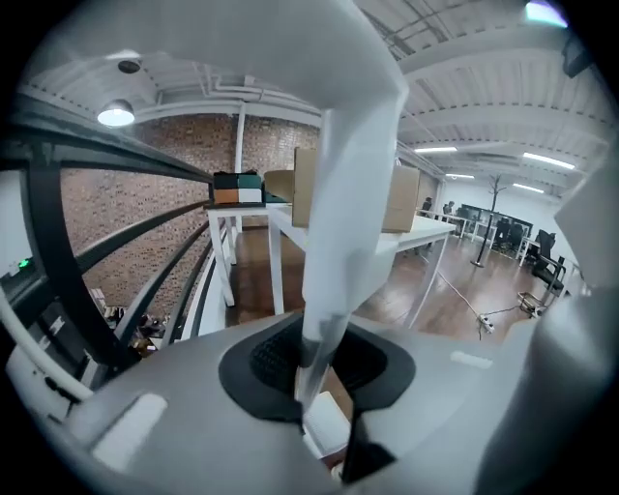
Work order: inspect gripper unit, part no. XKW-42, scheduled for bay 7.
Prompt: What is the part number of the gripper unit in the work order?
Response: XKW-42

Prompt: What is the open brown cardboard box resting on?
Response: A white table.

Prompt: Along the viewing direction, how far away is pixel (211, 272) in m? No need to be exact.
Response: 1.02 m

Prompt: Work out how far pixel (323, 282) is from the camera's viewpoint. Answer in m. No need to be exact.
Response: 0.07 m

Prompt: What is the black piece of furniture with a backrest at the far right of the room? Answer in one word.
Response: Chair

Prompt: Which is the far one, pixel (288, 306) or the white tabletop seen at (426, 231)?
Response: pixel (288, 306)

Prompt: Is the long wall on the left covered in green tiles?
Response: No, it's brick.

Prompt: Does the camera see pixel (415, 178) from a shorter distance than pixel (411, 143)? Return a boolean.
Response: true

